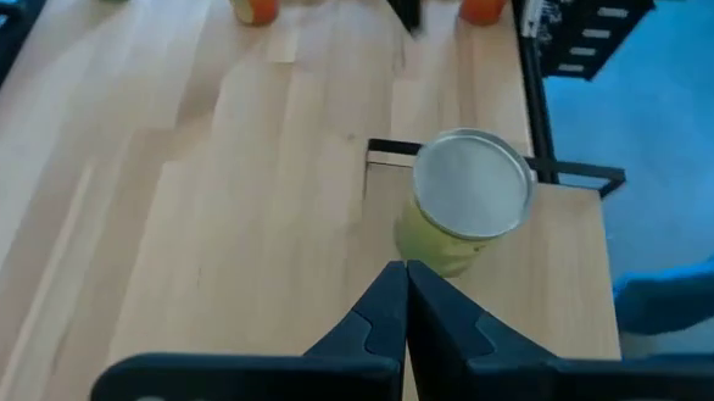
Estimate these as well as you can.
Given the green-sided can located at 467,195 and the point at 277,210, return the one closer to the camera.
the green-sided can located at 467,195

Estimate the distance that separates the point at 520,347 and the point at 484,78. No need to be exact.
57 cm

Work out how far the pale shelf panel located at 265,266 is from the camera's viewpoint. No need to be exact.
45 cm

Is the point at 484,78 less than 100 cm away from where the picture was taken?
yes

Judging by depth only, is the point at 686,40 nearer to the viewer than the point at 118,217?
no

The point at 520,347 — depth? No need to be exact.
6 cm

